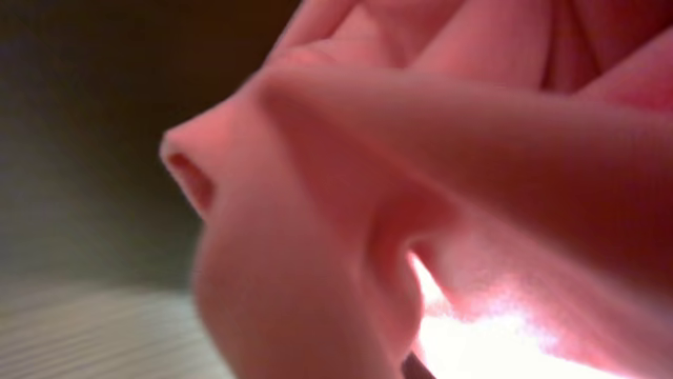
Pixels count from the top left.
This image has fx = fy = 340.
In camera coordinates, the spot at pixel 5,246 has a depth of 2.9 inches.
